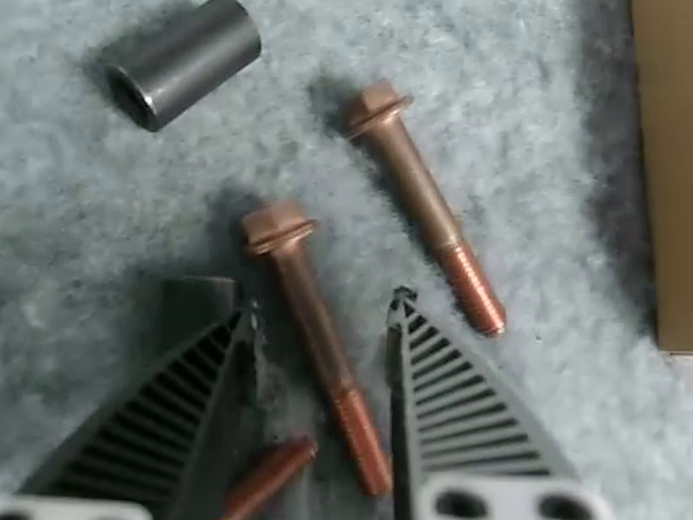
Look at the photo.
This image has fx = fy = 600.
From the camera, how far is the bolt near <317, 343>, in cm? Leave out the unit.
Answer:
14.2
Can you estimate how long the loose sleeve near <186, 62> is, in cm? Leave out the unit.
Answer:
3.7
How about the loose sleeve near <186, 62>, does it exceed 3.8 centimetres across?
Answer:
no
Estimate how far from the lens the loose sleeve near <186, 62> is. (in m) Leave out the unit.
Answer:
0.137
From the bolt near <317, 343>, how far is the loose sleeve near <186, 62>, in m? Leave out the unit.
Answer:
0.071
